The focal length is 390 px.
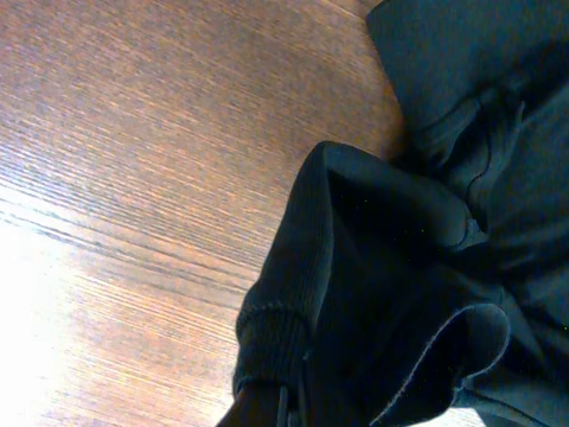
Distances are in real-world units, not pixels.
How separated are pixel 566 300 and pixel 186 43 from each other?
25.9 centimetres

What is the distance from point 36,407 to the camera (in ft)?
0.793

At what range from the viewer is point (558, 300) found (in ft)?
0.739

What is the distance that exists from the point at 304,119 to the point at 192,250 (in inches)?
3.68

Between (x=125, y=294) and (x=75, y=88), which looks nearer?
(x=75, y=88)

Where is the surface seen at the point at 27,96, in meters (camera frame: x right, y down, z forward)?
(-0.125, -0.057, 0.191)

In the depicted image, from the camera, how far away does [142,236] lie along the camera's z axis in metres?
0.212

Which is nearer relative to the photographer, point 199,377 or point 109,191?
point 109,191

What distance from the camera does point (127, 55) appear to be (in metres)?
0.187

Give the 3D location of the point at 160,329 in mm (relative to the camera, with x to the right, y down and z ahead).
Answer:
(-73, 68, 228)

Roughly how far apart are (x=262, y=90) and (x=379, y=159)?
6.8 cm

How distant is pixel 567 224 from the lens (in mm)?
212

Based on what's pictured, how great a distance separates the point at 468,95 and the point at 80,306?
0.243 metres

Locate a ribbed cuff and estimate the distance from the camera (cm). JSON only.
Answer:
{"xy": [272, 338], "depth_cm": 8.1}

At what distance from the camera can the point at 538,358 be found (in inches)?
9.00

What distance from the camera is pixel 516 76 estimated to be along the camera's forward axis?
0.193 metres

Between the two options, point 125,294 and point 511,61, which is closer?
point 511,61

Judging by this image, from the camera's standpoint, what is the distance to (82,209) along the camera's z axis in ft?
0.680
